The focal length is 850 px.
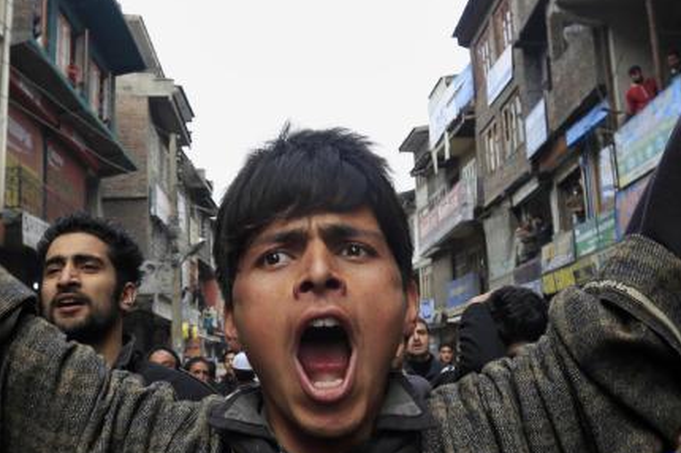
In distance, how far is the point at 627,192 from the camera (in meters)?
13.8

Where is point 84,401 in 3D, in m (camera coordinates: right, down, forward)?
(-0.39, 0.27, 1.28)

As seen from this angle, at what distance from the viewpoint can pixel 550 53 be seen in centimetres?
2003

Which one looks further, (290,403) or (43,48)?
(43,48)

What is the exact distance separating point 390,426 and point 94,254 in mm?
2657

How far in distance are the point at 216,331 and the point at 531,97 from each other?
103 feet

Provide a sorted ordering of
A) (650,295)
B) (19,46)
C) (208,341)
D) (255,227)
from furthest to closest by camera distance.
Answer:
(208,341), (19,46), (255,227), (650,295)

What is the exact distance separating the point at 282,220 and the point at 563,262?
17.7m

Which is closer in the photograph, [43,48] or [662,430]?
[662,430]

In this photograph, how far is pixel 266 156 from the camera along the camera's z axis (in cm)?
160

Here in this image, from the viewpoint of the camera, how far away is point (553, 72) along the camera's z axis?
19.5 m

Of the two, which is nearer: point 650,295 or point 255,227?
point 650,295

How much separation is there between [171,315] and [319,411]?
33.8 metres

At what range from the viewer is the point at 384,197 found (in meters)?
1.54

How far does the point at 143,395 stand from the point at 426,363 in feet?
20.8

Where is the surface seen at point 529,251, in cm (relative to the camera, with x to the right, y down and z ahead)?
(483, 61, 2278)

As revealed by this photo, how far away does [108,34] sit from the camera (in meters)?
25.1

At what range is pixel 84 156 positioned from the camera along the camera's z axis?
2352cm

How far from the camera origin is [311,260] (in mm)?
1434

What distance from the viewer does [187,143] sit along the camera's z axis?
130 feet

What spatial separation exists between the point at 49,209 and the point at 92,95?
5.82 m

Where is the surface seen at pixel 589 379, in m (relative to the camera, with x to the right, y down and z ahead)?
(0.36, 0.22, 1.30)

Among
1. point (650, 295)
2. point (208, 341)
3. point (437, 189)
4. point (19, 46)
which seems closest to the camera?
point (650, 295)
